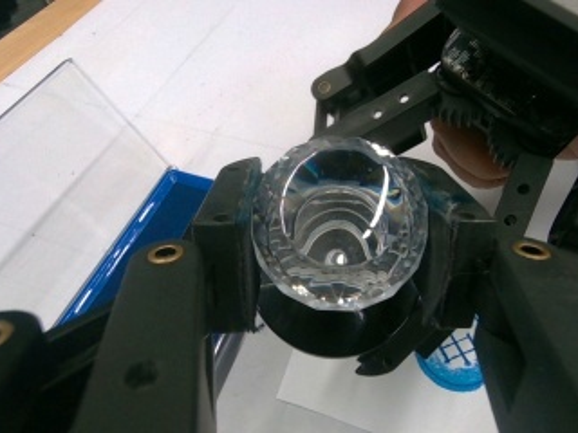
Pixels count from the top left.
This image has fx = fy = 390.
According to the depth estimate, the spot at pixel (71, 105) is 0.22 meters from the camera.
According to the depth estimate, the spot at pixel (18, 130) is 0.20 meters from the camera.
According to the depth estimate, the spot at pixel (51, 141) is 0.22 meters from the camera.
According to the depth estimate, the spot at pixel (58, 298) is 0.24 meters from the camera.
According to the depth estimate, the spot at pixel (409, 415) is 0.18 meters from the camera.
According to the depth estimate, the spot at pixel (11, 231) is 0.27 meters from the camera.
